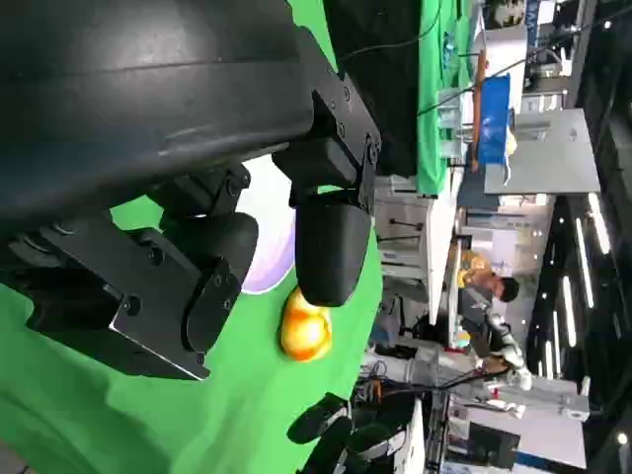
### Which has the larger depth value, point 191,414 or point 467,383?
point 467,383

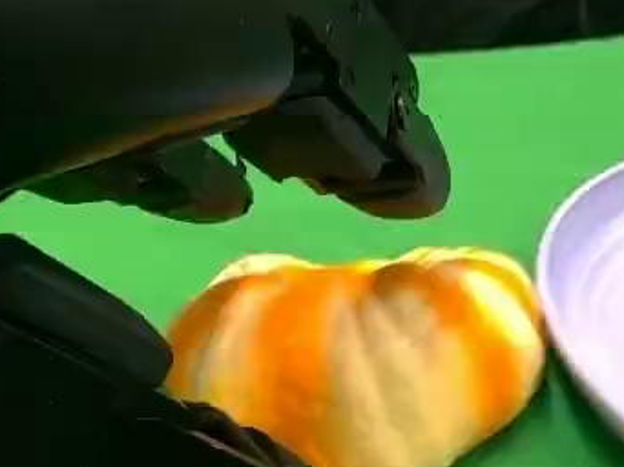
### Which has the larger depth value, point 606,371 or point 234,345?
point 606,371

